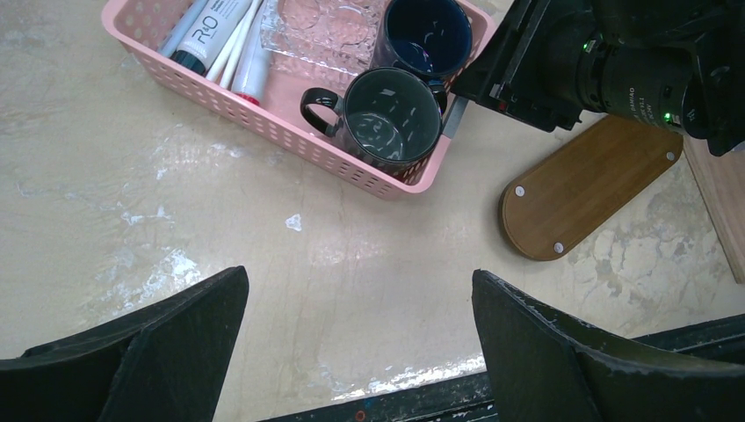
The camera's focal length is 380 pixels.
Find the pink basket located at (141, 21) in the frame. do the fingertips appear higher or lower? lower
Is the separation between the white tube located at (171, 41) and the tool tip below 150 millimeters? no
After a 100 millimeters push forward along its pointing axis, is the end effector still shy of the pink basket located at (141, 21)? yes
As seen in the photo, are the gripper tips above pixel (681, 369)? yes
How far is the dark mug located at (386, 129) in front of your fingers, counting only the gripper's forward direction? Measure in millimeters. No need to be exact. about 247 millimeters
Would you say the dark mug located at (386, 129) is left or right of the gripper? right
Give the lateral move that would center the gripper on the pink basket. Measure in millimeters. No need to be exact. left by 195 millimeters
